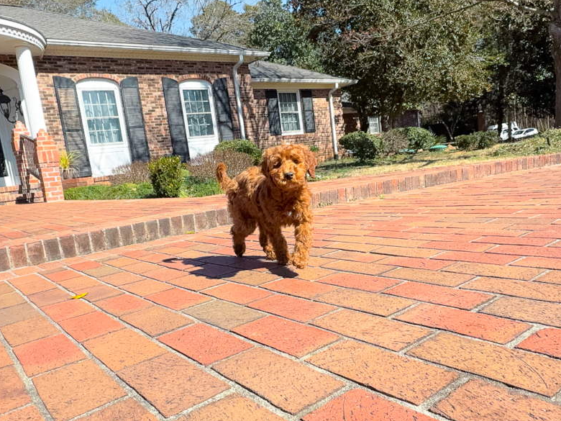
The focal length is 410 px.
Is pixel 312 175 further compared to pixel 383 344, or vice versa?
pixel 312 175

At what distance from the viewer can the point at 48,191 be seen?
8684 mm

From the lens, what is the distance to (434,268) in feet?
7.68

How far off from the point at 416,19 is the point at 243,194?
14822mm

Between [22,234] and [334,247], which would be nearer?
[334,247]

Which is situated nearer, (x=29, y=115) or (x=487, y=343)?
(x=487, y=343)

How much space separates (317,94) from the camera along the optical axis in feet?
60.3

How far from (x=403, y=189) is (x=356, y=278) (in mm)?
4035

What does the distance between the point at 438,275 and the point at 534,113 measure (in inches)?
1236

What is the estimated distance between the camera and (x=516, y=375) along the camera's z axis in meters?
1.25

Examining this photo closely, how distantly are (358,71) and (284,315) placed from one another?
17085 millimetres

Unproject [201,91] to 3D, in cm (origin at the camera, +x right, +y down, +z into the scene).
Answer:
(-272, -411, 1422)

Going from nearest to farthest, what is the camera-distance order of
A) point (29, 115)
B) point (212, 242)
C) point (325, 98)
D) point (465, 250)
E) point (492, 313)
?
point (492, 313), point (465, 250), point (212, 242), point (29, 115), point (325, 98)

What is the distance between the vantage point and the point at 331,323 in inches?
70.3

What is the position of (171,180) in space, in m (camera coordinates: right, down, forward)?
(-2.11, -0.57, 8.00)

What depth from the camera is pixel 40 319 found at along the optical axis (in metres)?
2.22

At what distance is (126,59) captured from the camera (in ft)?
41.4

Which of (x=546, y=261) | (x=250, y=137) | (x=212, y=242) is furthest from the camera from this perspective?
(x=250, y=137)

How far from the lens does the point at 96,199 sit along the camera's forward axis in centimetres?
904

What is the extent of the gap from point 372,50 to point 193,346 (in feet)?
54.4

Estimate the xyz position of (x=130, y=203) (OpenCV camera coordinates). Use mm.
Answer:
(-2408, -118, 6648)

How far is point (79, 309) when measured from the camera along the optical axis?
2.32m

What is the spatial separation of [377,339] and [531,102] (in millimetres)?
30210
